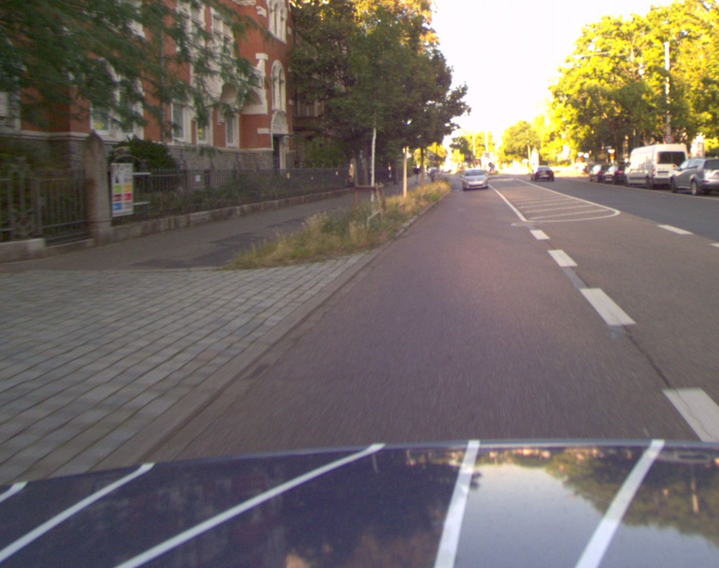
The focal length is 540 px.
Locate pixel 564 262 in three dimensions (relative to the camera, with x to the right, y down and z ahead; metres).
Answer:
(3.01, -0.26, 7.61)

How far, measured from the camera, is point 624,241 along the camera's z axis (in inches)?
349

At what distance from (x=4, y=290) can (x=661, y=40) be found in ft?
135

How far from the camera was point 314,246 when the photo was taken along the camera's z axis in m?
10.3

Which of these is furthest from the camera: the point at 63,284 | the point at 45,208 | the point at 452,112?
the point at 452,112

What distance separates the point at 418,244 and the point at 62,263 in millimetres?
6143

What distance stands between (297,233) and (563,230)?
6.34m

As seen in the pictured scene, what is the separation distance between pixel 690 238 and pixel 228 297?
7.61 metres

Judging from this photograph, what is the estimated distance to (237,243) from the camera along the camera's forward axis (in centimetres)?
1222

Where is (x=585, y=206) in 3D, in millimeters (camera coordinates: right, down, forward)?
(6869, -2198, 15365)

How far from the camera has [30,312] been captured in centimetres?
707

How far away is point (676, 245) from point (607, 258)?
1.61 m

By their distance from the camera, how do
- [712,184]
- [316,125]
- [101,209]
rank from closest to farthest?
1. [101,209]
2. [712,184]
3. [316,125]

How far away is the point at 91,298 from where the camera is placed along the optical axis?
7.73 m

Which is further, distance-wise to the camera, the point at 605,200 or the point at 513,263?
the point at 605,200

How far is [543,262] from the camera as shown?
306 inches

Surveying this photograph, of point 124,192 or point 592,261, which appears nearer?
point 592,261

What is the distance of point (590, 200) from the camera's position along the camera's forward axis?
17.5 m

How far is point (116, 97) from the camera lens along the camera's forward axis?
403 inches

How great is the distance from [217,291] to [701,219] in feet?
33.2

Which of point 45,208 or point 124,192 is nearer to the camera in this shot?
point 45,208

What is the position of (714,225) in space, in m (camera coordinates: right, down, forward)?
(7.43, -1.09, 10.15)

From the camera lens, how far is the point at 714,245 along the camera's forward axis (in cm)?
789
